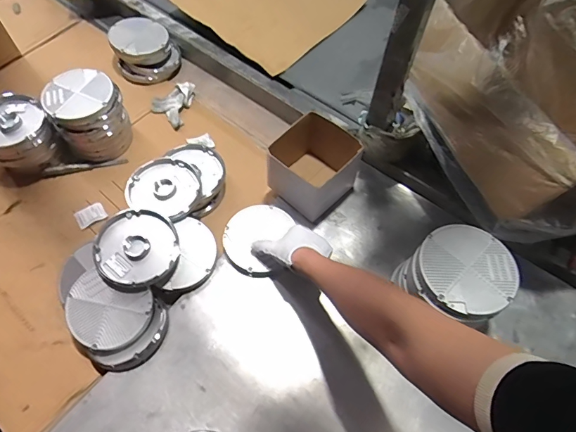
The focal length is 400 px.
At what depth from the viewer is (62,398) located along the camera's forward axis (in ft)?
2.186

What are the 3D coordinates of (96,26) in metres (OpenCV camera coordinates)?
(-0.572, -0.565, 1.178)

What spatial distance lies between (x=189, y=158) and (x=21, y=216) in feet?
1.253

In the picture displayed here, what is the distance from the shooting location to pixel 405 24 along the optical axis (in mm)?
623

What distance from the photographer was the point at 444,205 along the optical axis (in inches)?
33.40

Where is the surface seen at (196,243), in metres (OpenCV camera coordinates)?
(-0.173, 0.051, 0.758)

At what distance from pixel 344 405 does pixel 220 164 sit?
519mm

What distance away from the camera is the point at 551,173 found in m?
0.602

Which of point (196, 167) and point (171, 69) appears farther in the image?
point (171, 69)

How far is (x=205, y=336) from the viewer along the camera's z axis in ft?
2.255

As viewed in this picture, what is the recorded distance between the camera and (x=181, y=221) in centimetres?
76.0

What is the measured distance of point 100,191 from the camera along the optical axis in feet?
2.852

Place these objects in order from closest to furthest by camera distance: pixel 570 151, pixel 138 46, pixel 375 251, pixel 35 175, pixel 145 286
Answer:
1. pixel 570 151
2. pixel 145 286
3. pixel 375 251
4. pixel 35 175
5. pixel 138 46

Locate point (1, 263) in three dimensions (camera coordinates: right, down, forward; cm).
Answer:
(-56.7, 9.4, 77.8)

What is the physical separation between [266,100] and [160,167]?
33.5 centimetres

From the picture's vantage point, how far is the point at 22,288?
75.5cm

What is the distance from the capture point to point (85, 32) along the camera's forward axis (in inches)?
45.65

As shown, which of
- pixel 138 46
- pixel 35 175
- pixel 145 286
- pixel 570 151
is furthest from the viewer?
pixel 138 46

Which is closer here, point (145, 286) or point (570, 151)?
point (570, 151)

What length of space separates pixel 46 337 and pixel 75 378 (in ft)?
0.330

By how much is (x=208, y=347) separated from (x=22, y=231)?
19.11 inches

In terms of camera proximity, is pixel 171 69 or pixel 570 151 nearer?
pixel 570 151

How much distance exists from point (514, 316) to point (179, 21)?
1.074 meters
